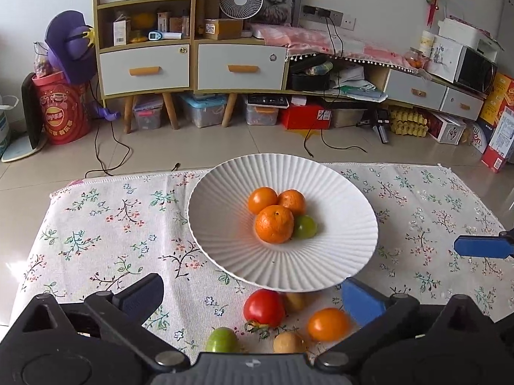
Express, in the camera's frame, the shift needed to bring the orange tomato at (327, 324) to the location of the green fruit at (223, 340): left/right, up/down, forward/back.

0.089 m left, 0.005 m down, 0.016 m back

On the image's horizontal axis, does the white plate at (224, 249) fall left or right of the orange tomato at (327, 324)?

left

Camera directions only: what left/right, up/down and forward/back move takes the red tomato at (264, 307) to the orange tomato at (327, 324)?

0.056 m right, 0.017 m down, 0.004 m back

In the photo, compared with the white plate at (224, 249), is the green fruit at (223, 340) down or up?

down

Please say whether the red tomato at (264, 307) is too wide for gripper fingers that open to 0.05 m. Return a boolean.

false

